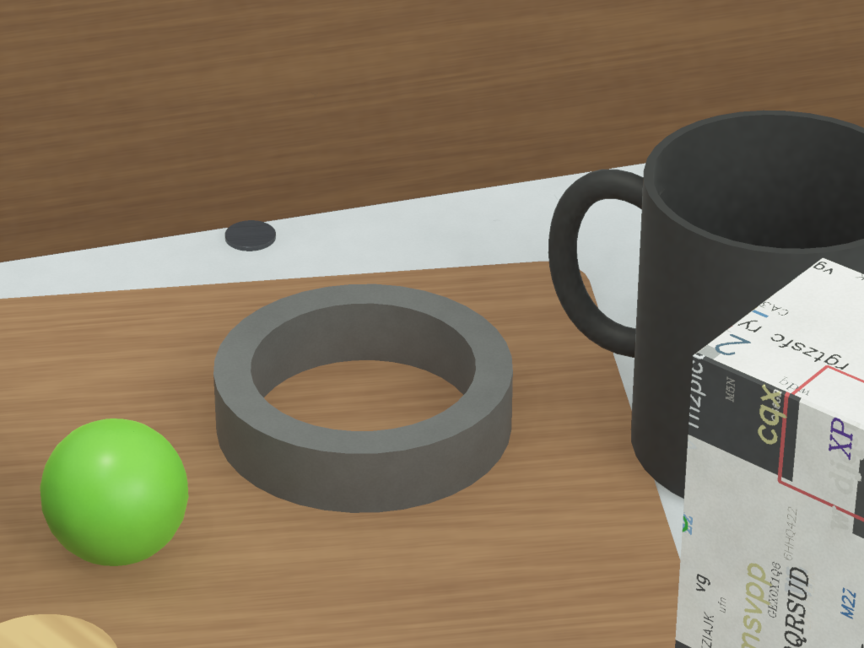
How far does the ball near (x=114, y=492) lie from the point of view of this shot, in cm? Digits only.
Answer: 89.6
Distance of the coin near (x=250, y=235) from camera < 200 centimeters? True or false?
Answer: true
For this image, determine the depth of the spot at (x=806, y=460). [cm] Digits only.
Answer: 72.9
